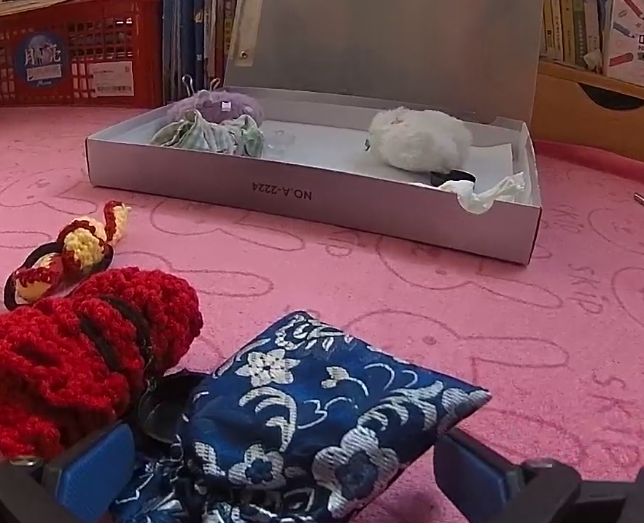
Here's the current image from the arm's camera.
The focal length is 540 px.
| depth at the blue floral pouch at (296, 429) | 4.6 inches |
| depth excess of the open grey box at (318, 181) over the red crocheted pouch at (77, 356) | 6.4 inches |
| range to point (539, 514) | 2.8 inches |
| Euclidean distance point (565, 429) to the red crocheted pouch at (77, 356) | 6.7 inches |
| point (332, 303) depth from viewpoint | 9.7 inches |
